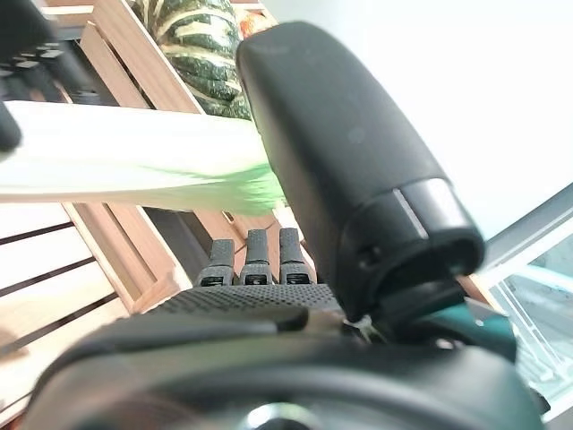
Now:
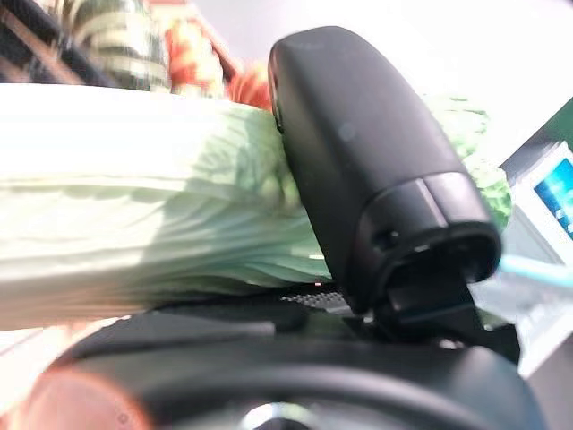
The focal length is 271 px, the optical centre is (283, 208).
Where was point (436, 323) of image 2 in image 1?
on the gripper
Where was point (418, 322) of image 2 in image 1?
on the gripper
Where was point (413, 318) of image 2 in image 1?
on the gripper
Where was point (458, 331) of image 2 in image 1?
on the gripper
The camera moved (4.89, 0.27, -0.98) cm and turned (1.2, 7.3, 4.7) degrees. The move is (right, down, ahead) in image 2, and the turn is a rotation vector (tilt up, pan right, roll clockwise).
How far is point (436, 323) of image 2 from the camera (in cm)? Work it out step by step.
Same point in image 1: it moves with the camera, so can't triangulate
Depth by eye ≈ 5.5 cm
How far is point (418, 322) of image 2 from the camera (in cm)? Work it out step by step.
Same point in image 1: it moves with the camera, so can't triangulate
Depth by eye ≈ 5.5 cm
